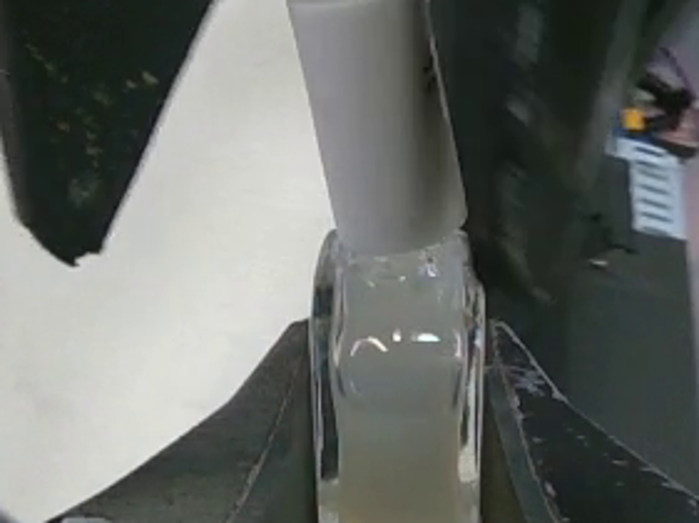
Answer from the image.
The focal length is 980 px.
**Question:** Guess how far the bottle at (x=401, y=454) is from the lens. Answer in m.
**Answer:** Its depth is about 0.128 metres.

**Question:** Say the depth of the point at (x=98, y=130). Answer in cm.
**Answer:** That's 13.9 centimetres.

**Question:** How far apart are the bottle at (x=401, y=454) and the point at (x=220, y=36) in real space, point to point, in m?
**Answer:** Around 0.486 metres.

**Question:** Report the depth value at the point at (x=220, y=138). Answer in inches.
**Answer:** That's 21.0 inches.

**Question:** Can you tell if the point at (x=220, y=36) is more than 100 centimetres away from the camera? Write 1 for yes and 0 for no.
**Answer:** 0

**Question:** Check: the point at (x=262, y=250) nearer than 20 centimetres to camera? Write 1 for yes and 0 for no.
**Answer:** 0

